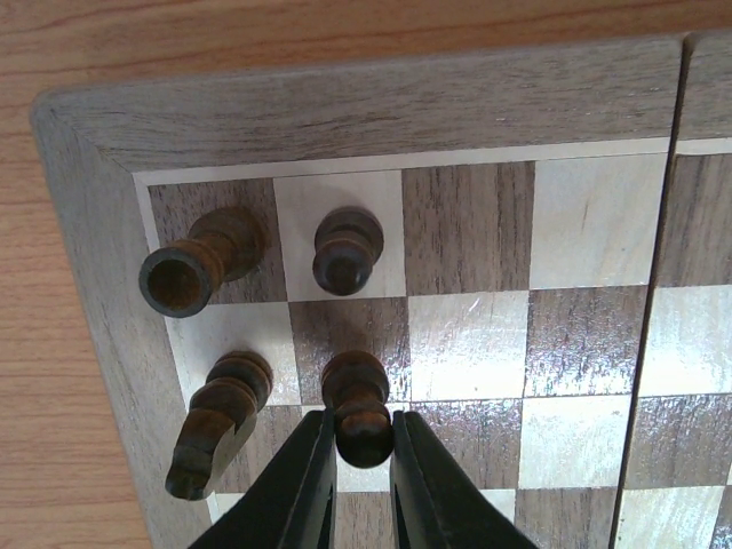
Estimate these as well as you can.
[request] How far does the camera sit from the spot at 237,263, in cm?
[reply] 9.7 cm
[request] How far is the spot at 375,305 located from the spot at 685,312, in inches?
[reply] 3.0 in
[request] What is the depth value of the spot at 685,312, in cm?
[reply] 10.8 cm
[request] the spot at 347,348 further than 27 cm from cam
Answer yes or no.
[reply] No
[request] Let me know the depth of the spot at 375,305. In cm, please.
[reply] 11.1 cm
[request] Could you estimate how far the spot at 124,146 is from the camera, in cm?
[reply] 10.2 cm
